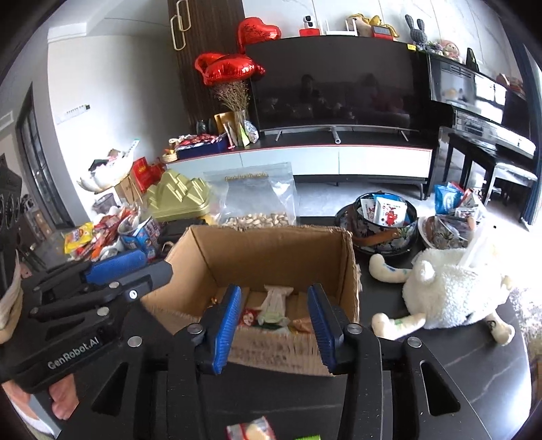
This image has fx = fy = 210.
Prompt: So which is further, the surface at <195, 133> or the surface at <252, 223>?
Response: the surface at <195, 133>

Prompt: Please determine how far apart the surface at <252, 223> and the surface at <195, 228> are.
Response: 207 millimeters

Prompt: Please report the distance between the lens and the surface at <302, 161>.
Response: 1274 millimeters

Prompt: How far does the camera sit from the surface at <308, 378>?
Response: 241 millimeters

